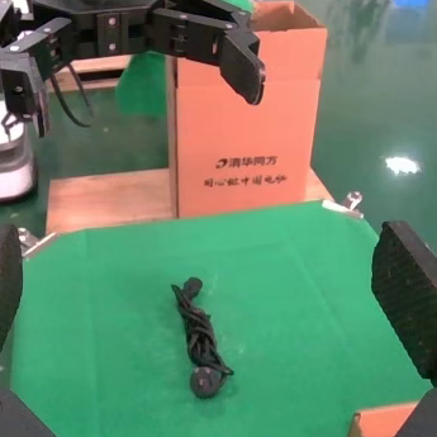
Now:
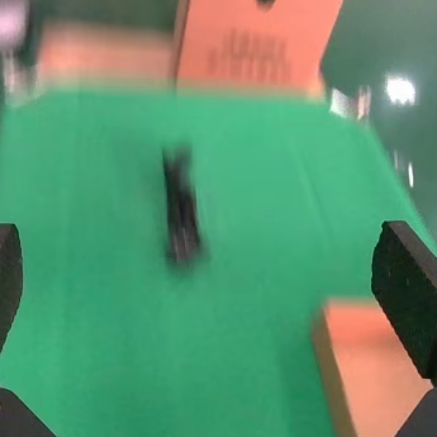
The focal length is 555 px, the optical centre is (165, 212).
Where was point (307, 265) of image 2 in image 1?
[330, 368]
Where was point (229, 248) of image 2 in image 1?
[252, 365]
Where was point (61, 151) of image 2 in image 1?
[80, 299]
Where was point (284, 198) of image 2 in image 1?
[296, 305]
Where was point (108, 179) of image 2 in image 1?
[127, 318]
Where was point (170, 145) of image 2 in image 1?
[180, 273]
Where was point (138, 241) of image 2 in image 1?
[164, 374]
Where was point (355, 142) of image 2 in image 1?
[354, 237]
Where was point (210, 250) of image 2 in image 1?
[233, 370]
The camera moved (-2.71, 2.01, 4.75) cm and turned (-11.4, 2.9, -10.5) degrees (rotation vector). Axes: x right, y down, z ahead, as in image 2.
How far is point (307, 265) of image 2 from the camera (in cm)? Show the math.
Same point in image 1: (330, 368)
Lens distortion: small
With the camera's turn undone = (330, 368) rotated by (11.4, -2.9, 10.5) degrees = (275, 276)
Disparity in x = 275 - 307 = -32 px
Pixels from centre = 275 - 165 = 110 px
Depth = (focal length × move right - pixels from centre × move ahead) / disparity = (555 × (-2.71) - 110 × 4.75) / (-32) = (-1504.05 - 522.5) / (-32) = -2026.55 / (-32) = 63.3 cm
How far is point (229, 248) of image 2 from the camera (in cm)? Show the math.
Same point in image 1: (252, 365)
Lens distortion: small
With the camera's turn undone = (252, 365) rotated by (11.4, -2.9, 10.5) degrees = (203, 261)
Disparity in x = 203 - 229 = -26 px
Pixels from centre = 203 - 165 = 38 px
Depth = (focal length × move right - pixels from centre × move ahead) / disparity = (555 × (-2.71) - 38 × 4.75) / (-26) = (-1504.05 - 180.5) / (-26) = -1684.55 / (-26) = 64.8 cm
